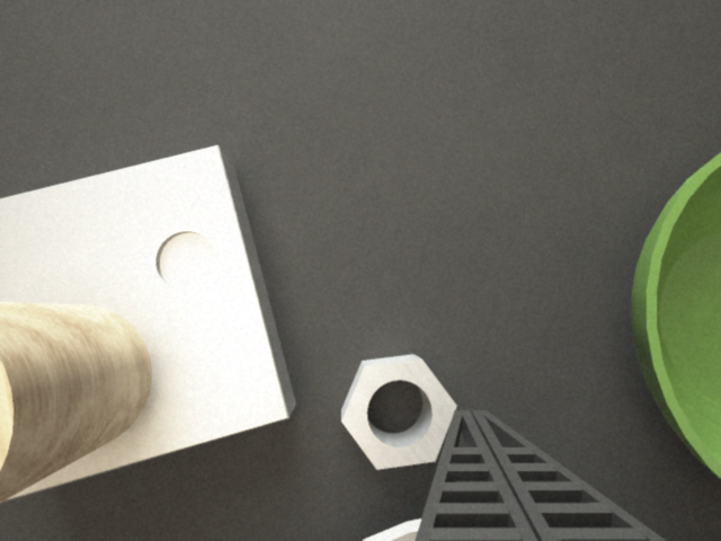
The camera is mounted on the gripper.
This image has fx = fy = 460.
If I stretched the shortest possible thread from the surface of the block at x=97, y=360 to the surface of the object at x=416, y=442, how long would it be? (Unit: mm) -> Approximately 16 millimetres
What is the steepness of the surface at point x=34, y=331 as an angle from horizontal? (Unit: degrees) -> Approximately 90 degrees
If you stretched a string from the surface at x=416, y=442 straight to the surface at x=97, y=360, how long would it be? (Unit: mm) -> Approximately 94 millimetres
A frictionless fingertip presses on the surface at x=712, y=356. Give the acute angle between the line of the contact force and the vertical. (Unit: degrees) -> Approximately 0 degrees
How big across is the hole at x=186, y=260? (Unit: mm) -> Approximately 19 millimetres
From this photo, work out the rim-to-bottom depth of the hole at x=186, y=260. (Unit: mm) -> Approximately 3 millimetres
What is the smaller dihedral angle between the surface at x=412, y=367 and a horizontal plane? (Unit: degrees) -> Approximately 0 degrees
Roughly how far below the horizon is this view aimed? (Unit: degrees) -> Approximately 84 degrees
